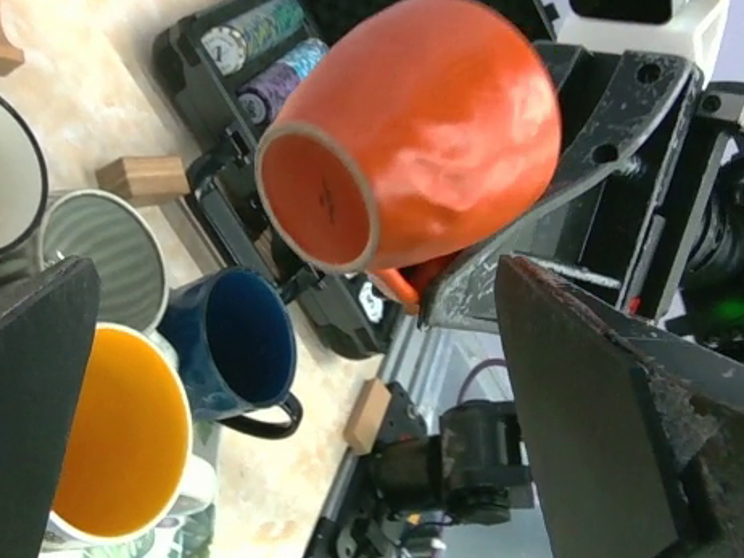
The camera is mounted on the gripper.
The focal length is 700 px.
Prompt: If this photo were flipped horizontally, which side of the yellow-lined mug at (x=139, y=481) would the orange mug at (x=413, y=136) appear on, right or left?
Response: Left.

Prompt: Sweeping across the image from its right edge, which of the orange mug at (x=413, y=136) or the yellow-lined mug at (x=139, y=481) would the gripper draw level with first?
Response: The orange mug.

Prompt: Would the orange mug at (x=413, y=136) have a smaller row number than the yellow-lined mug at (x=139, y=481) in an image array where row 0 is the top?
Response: Yes.

